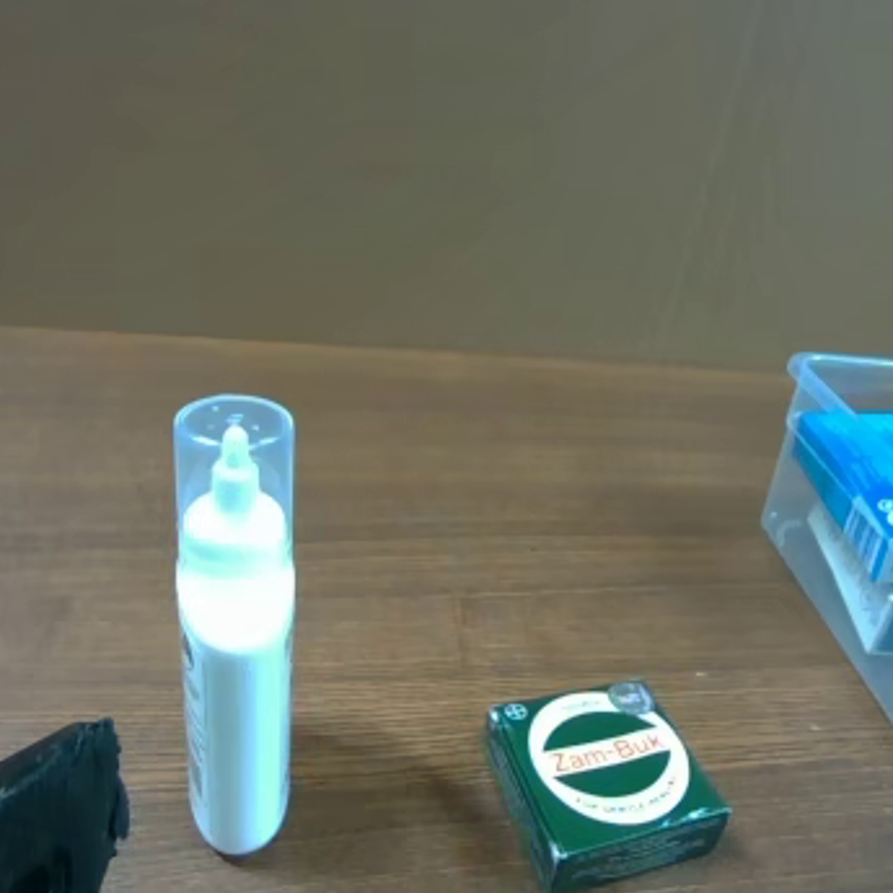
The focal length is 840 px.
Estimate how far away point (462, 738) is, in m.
0.314
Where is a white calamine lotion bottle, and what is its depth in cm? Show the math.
Location: (234, 428)
Edge pixels: (182, 626), (291, 626)
Size in pixels = 291 − 182 = 109 px
Physical size ≈ 2.7 cm
Distance = focal length × physical size / size in pixels = 840 × 2.7 / 109 = 20.8 cm
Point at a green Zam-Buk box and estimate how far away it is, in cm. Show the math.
Location: (619, 811)
Edge pixels: (582, 691), (634, 873)
Size in pixels = √((634 − 582)² + (873 − 691)²) = 189 px
Physical size ≈ 6.2 cm
Distance = focal length × physical size / size in pixels = 840 × 6.2 / 189 = 27.6 cm
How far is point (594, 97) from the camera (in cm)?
55.2
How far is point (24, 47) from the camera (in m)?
0.479
